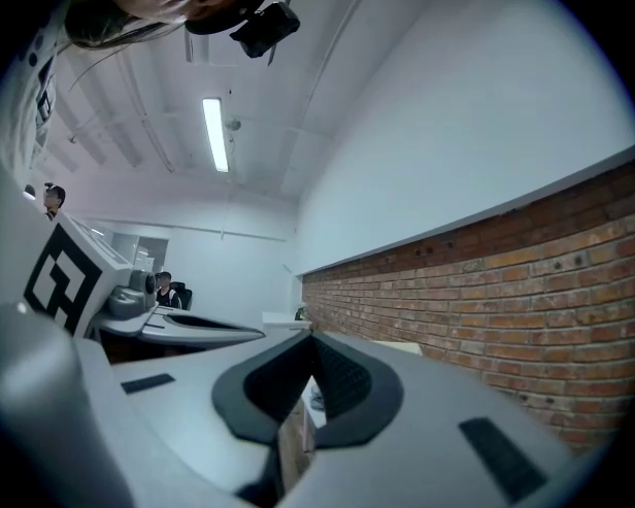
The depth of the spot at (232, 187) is 2.8 metres.
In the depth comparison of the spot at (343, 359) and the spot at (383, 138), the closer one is the spot at (343, 359).
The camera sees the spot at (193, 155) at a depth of 2.0 metres.
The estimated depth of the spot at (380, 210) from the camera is 0.9 metres.
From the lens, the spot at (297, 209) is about 3.3 metres away.
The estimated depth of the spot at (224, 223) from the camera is 2.7 metres.
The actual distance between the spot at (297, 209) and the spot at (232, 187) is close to 1.5 metres.
